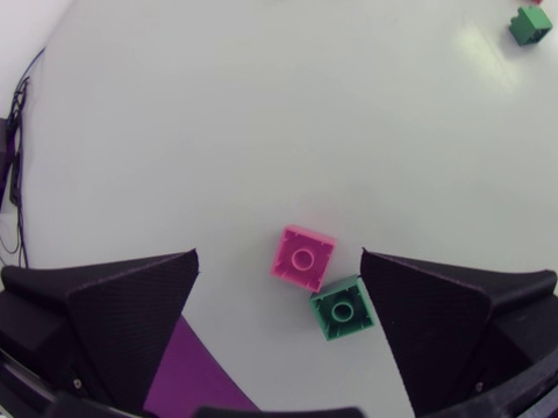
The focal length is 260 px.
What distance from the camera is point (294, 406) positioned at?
0.183m

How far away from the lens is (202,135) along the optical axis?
19.4 cm

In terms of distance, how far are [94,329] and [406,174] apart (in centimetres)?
17.2

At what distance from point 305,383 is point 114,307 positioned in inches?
7.18

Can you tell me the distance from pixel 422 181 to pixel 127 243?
0.839ft

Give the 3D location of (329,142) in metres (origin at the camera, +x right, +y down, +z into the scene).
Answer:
(0.033, -0.044, 0.167)

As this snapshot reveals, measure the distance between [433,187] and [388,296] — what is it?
3.87 inches

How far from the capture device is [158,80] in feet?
0.681

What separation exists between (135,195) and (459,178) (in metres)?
0.263

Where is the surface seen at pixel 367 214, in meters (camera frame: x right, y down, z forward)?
(0.057, 0.004, 0.162)

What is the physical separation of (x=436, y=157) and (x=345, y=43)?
0.103 m

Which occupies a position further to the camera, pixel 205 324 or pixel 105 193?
pixel 105 193

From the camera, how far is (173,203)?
20.5cm

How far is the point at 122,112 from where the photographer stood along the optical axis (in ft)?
0.731

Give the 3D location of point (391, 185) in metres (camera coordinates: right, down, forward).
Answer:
(0.072, -0.014, 0.157)

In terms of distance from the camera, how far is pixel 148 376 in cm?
6.5

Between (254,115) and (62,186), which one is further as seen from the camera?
(62,186)

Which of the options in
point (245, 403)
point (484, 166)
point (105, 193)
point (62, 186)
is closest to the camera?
point (484, 166)

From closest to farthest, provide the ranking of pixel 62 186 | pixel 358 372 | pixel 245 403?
pixel 358 372
pixel 245 403
pixel 62 186

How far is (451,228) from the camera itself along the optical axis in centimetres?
14.6

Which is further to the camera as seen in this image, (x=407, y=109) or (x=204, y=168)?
(x=204, y=168)

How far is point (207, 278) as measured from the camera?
198 millimetres

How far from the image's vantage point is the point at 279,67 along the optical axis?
0.174 metres
